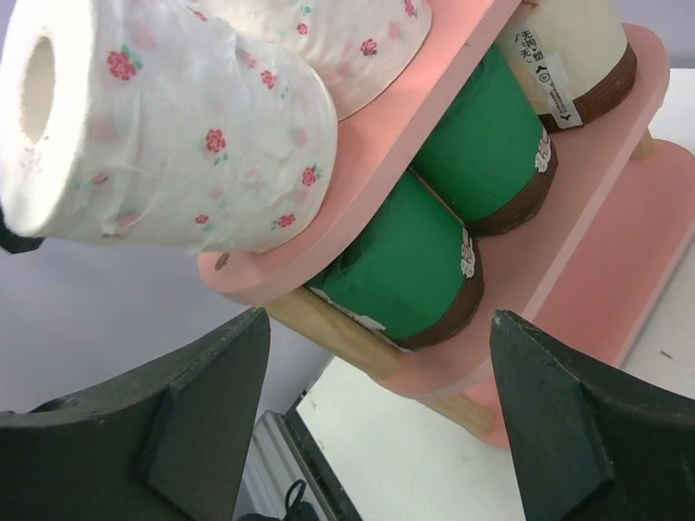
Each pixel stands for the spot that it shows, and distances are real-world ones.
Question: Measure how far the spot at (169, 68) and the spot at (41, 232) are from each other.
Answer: 78 mm

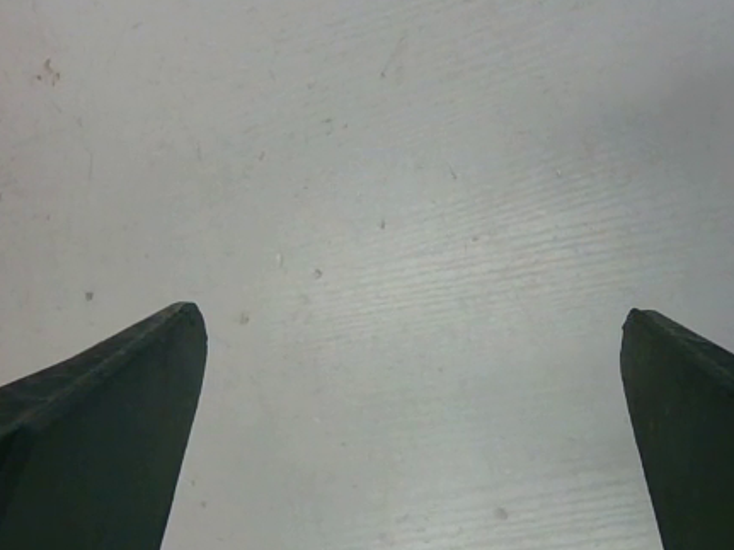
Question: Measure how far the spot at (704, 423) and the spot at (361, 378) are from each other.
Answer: 234 mm

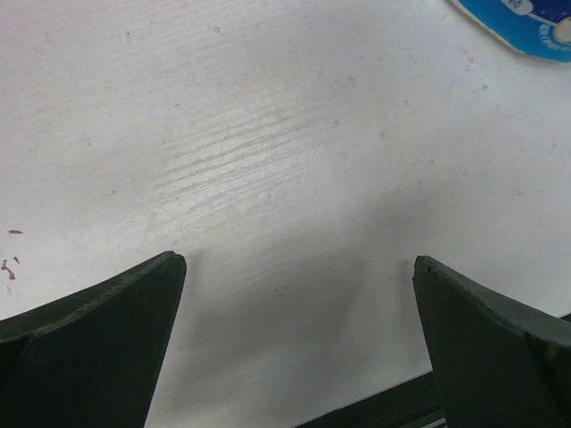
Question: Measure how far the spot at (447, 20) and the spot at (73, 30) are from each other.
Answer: 160 mm

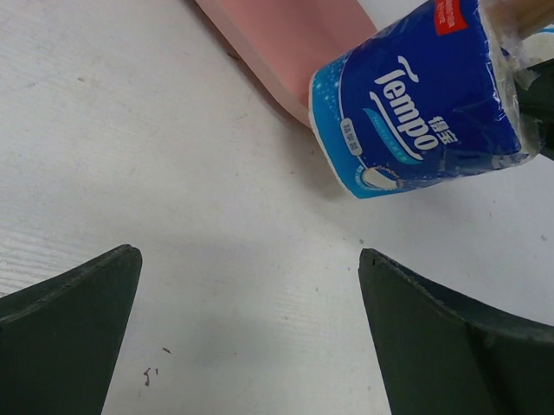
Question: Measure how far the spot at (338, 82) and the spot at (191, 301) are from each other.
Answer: 165 mm

